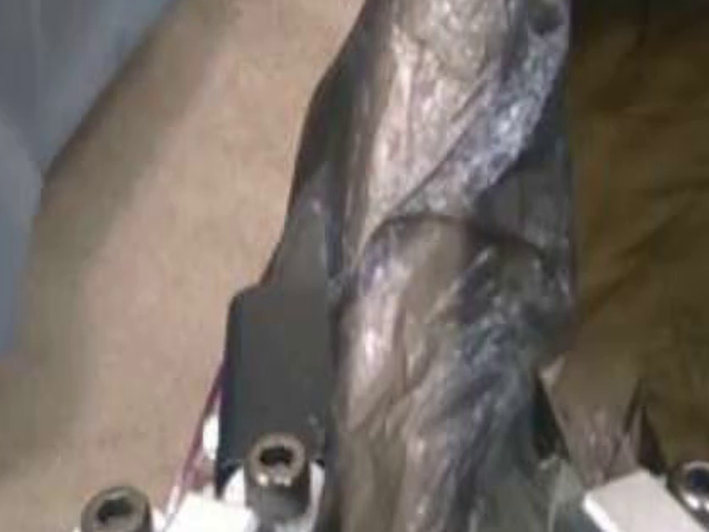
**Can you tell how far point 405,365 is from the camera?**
101 millimetres

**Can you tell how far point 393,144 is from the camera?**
110 millimetres

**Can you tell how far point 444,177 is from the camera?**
107 millimetres

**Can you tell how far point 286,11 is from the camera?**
909 millimetres

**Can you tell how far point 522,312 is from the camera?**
102 millimetres

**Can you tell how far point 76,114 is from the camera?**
533 millimetres

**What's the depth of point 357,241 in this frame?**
110 millimetres

